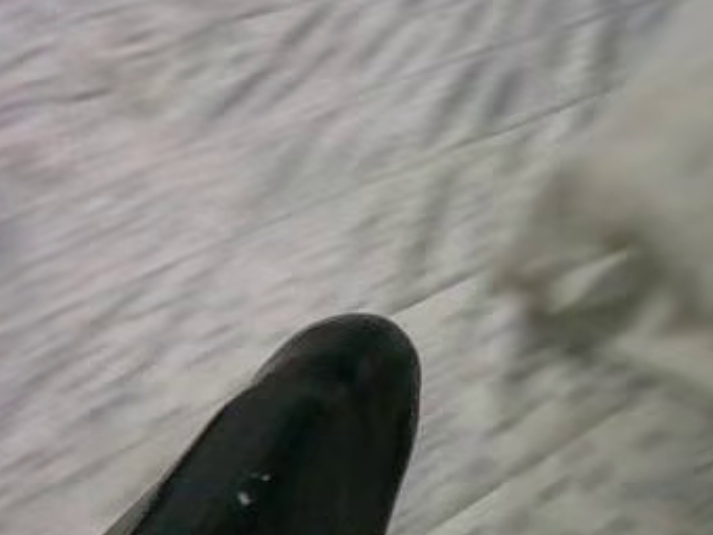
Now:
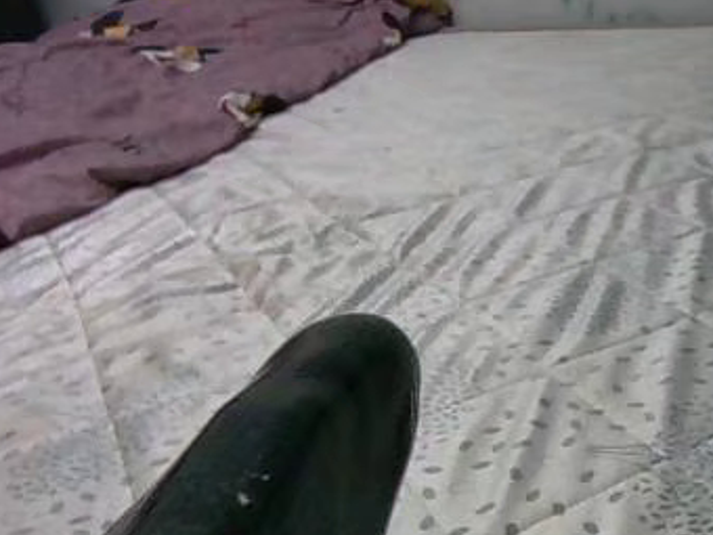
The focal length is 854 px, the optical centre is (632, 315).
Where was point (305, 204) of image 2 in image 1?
[174, 5]
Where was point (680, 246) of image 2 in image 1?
[574, 35]
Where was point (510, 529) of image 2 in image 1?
[404, 300]
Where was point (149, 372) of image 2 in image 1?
[13, 180]
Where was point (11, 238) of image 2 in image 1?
out of view
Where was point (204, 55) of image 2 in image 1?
out of view
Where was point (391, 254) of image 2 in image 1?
[272, 52]
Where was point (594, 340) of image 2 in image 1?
[487, 126]
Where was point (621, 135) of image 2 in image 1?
out of view
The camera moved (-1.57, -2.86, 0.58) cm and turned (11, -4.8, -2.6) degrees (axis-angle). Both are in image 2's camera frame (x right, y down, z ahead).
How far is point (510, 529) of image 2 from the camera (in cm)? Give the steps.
In image 1: (404, 300)
Lens distortion: small
Corrected for the turn = (404, 300) rotated by (-11, 4.8, 2.6) degrees = (474, 455)
Shift in y = 455 - 529 = -74 px
Pixels from centre = 455 - 315 = 140 px
Depth = (focal length · move down - pixels from centre · move ahead) / shift = (854 · (-2.86) - 140 · 0.58) / (-74) = (-2442.44 - 81.2) / (-74) = -2523.64 / (-74) = 34.1 cm
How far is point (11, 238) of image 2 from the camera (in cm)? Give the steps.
In image 1: out of view, so can't triangulate
Estimated depth ≈ 65.6 cm
